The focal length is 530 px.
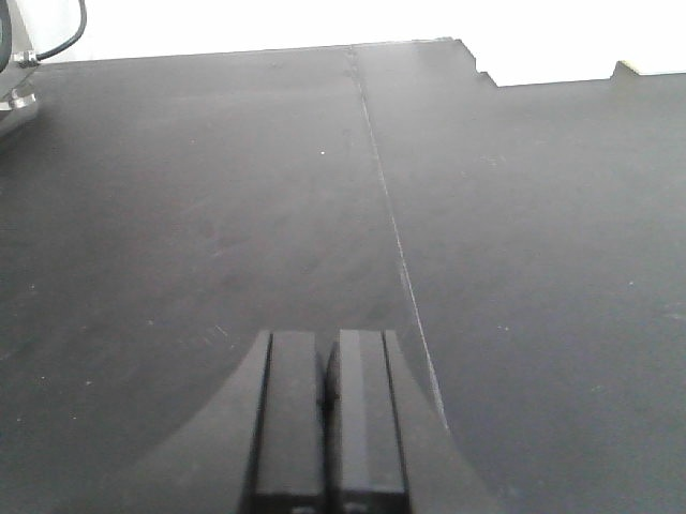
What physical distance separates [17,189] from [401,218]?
1.119 ft

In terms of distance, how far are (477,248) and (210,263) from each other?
0.19 m

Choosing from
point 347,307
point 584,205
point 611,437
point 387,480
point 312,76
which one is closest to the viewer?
point 387,480

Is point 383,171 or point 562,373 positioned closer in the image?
point 562,373

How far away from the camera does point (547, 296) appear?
1.064 feet

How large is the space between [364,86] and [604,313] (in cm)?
42.0

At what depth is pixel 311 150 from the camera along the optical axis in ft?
1.67

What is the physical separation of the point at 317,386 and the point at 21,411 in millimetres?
248

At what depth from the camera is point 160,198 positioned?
17.65 inches

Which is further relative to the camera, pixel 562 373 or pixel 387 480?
pixel 562 373

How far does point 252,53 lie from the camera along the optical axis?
0.77 meters

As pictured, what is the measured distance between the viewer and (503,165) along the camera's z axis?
0.46m

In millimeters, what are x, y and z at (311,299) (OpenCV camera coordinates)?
(-12, 42, 334)

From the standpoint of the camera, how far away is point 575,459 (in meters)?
0.24

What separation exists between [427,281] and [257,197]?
17.0cm

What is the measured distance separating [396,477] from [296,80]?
63.8 cm

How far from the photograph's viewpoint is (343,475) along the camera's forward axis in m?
0.07

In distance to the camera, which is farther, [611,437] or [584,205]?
[584,205]

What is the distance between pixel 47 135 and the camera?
56.5 cm

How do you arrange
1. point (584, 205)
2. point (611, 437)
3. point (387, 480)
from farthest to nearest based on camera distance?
point (584, 205), point (611, 437), point (387, 480)

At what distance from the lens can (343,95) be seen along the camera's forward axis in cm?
61.7

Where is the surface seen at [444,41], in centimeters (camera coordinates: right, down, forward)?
(16.6, -28.2, 77.8)

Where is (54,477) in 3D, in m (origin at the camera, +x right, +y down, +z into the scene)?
(-0.127, 0.112, 0.245)
